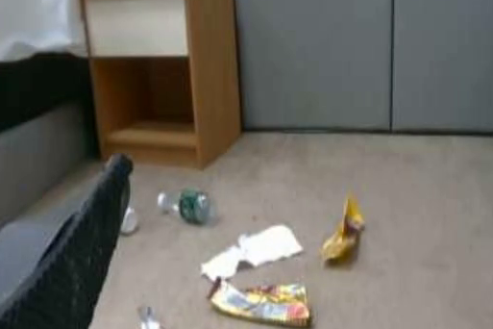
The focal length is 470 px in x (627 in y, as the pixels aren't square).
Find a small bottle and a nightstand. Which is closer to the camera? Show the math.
Small bottle: pixel (191, 204), depth ≈ 113.4 cm
Nightstand: pixel (176, 127), depth ≈ 158.8 cm
Depths: 113.4 < 158.8
Closer to the camera: small bottle
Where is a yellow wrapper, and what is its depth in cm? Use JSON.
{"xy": [339, 245], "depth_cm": 98.6}
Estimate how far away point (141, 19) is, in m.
1.368
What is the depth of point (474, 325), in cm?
78.8
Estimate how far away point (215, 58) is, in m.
1.489
